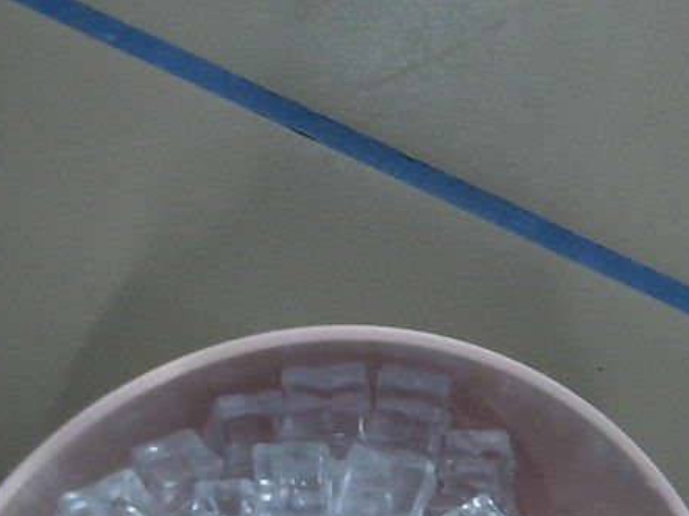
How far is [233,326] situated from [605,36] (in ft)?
0.597

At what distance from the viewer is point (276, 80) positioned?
0.270 meters

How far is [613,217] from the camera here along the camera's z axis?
28.3cm

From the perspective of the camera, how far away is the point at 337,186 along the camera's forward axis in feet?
0.887

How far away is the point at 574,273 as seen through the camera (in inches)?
11.01

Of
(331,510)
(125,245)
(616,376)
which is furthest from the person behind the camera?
(616,376)

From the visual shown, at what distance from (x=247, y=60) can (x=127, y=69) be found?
4.4cm

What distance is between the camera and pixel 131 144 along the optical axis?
0.261m

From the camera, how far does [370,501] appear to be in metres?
0.199

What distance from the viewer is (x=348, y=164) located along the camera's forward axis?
271 mm

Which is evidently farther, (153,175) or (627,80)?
(627,80)

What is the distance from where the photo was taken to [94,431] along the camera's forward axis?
0.539 feet

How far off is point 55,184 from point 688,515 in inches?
8.77

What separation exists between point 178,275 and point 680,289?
0.191m

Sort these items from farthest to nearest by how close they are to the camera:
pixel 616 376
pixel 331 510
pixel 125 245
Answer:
pixel 616 376
pixel 125 245
pixel 331 510

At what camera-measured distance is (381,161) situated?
0.273 meters

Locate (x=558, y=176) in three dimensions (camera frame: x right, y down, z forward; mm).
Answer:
(82, -31, 282)

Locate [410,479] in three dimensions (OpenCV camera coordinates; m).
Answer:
(0.019, 0.062, 0.202)

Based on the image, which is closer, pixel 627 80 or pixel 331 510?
pixel 331 510

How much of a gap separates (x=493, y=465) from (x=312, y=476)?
5.8 centimetres

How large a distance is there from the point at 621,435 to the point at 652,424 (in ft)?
0.380

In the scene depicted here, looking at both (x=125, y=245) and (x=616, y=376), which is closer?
(x=125, y=245)

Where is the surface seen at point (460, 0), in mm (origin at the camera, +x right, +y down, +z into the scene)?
(44, -98, 283)
